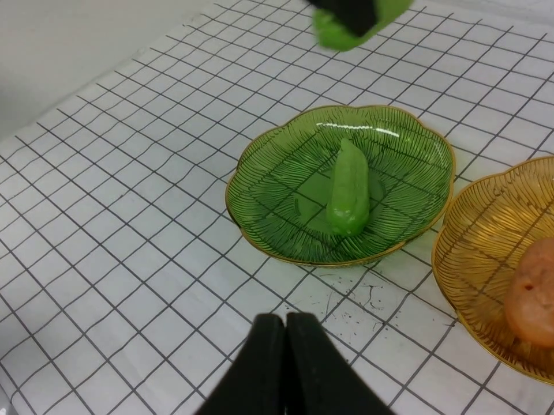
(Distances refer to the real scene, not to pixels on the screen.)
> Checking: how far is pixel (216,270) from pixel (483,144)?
It's about 34.1 cm.
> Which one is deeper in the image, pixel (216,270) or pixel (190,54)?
That's pixel (190,54).
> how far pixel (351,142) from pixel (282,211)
My estimate is 13.3 cm.
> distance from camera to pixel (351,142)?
66.0 cm or so.
